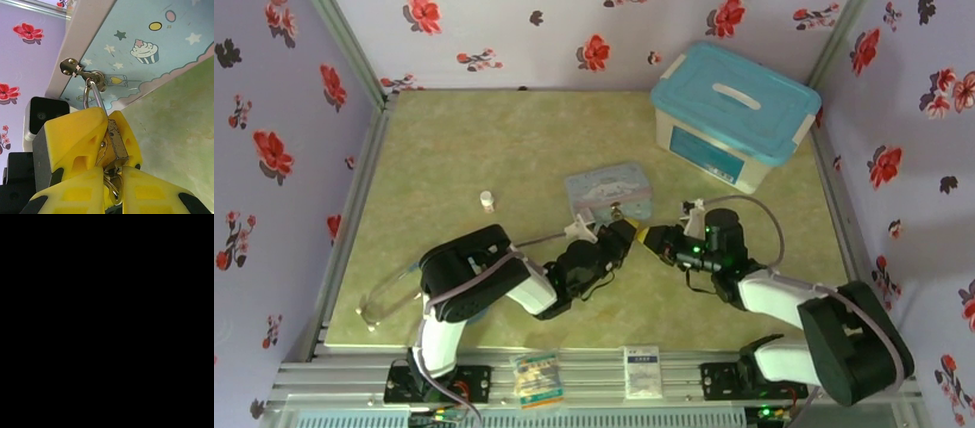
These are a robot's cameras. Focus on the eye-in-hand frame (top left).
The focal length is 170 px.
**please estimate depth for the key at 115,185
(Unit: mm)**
102

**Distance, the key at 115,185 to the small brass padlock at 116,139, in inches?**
1.2

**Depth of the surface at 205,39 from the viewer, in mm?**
89

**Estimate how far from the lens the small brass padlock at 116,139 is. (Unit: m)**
0.094

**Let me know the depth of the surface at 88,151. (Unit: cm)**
9.3

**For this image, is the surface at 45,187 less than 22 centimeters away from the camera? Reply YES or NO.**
YES

